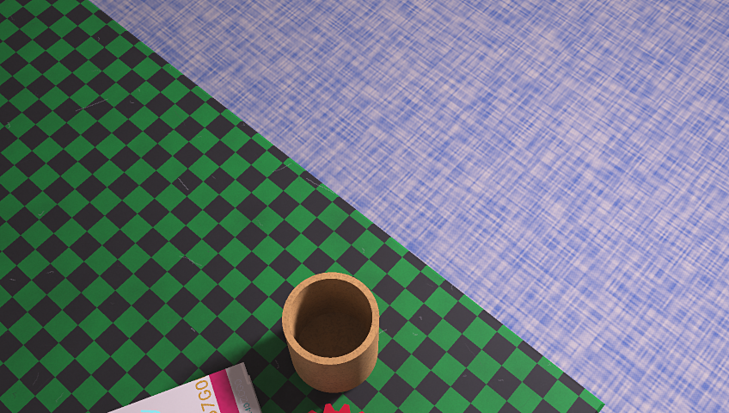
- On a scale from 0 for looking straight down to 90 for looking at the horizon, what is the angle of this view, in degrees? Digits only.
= 27
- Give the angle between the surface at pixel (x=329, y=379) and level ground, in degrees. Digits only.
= 90
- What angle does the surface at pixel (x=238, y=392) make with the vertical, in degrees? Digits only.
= 90
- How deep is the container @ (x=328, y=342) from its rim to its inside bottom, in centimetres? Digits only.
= 6
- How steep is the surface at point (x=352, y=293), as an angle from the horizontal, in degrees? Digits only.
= 90
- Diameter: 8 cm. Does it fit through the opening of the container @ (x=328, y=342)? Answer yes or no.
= no
